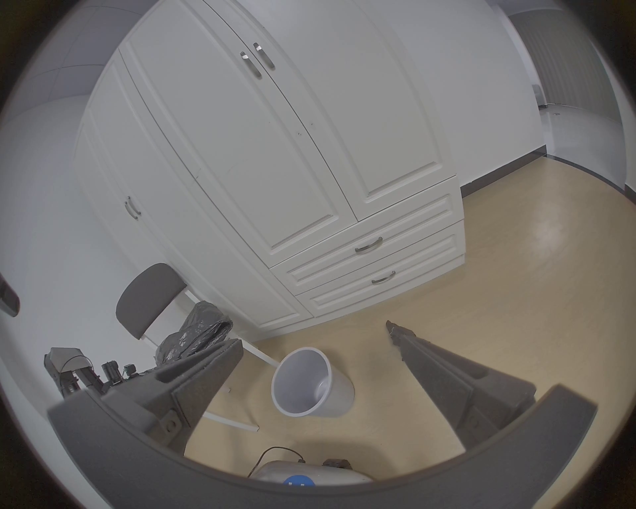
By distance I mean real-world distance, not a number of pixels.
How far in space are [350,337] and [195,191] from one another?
2.902 ft

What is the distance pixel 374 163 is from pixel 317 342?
826 mm

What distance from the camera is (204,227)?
0.593 meters

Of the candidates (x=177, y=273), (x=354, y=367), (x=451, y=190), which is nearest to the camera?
(x=451, y=190)

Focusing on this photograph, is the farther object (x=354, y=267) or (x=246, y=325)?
(x=246, y=325)

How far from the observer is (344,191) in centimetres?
52.1

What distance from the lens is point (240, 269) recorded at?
702 mm

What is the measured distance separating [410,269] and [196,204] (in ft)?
2.938

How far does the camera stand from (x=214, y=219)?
0.575m

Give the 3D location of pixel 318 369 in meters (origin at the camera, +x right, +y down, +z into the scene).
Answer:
(0.002, 0.444, 0.597)

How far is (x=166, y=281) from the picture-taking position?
663 millimetres

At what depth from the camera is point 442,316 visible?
57.8 cm

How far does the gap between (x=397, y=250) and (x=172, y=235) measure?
955mm

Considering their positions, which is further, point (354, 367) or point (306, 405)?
point (354, 367)

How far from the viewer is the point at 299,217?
57.3 cm

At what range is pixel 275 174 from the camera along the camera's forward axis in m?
0.495

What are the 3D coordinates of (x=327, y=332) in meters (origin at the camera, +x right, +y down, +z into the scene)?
(0.049, 0.399, 0.842)

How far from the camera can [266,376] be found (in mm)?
796

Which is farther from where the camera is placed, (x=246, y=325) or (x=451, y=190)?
(x=246, y=325)

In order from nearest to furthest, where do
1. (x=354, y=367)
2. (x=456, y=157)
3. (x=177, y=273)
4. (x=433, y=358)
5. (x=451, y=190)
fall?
(x=433, y=358)
(x=451, y=190)
(x=354, y=367)
(x=177, y=273)
(x=456, y=157)

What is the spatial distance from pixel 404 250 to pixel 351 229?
24.0 centimetres

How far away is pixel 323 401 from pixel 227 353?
454 mm

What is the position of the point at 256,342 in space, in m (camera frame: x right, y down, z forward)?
(-0.416, 0.586, 1.052)
